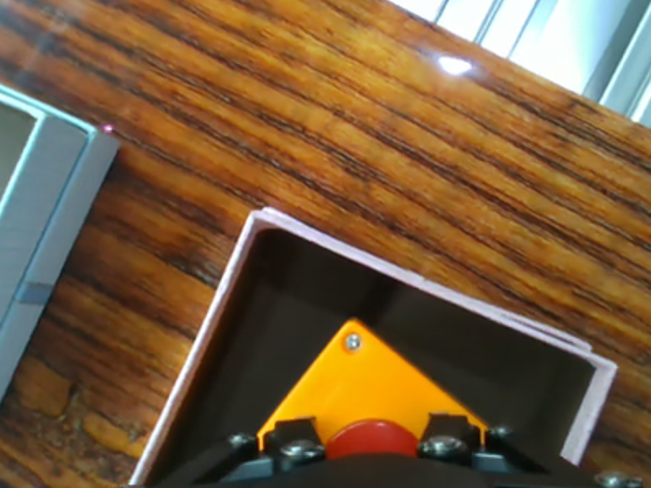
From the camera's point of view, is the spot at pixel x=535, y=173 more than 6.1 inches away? Yes.
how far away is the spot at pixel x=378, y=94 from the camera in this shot 35 centimeters.
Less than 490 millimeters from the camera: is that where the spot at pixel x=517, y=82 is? Yes.
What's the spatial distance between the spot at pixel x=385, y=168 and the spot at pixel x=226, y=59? 9 centimeters.
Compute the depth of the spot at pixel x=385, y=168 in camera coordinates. 35 centimeters.
